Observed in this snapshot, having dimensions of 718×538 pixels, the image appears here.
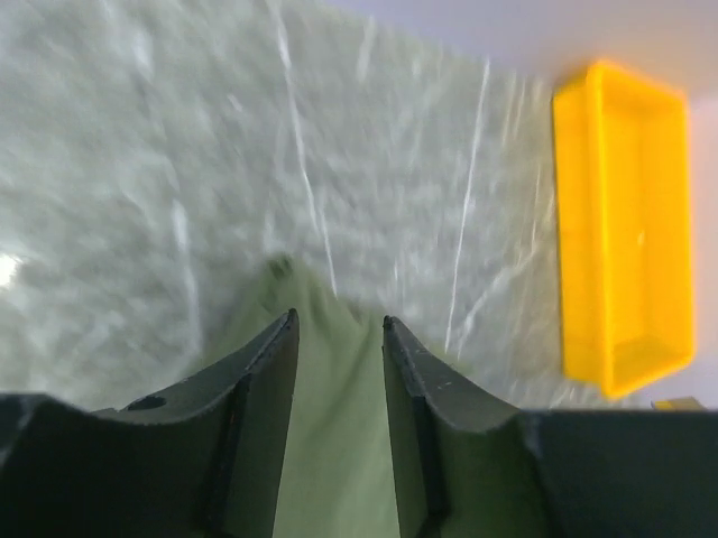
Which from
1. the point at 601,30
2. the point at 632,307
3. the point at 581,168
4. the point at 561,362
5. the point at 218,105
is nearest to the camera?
the point at 218,105

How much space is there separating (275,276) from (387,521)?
23.7cm

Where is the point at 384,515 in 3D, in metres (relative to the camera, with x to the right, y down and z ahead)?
(0.023, 0.210, 0.376)

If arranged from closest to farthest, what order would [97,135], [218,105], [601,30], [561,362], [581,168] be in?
[97,135], [218,105], [601,30], [581,168], [561,362]

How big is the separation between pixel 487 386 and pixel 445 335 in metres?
0.084

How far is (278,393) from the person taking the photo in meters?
0.114

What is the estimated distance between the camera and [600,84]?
476 millimetres

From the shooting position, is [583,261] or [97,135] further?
[583,261]

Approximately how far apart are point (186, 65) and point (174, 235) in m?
0.113

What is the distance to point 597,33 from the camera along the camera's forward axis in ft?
1.393

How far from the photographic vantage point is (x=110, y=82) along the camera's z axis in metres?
0.261

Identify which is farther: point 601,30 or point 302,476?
point 601,30

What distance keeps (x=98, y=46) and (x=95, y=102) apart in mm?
34

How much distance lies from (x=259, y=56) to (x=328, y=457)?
30.7 cm

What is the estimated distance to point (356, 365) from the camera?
0.361m

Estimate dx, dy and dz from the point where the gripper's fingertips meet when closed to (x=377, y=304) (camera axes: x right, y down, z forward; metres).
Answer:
(0.023, 0.010, 0.225)

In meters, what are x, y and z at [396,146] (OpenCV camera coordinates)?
(0.035, -0.111, 0.388)

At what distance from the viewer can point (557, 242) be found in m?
0.530

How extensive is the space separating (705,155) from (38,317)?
776 mm

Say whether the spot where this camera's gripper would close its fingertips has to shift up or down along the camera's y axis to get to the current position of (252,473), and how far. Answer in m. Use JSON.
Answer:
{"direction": "down", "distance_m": 0.023}

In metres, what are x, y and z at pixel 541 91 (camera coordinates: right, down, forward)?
(0.217, -0.213, 0.514)

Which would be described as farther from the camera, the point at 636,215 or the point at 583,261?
the point at 636,215

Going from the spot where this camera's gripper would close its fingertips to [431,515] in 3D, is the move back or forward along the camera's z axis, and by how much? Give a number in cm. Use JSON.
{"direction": "back", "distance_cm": 8.4}

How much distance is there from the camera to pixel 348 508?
35.6 cm

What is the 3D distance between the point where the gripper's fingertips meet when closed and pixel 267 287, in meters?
0.179

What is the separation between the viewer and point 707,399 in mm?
607

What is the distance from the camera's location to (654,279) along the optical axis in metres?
0.638
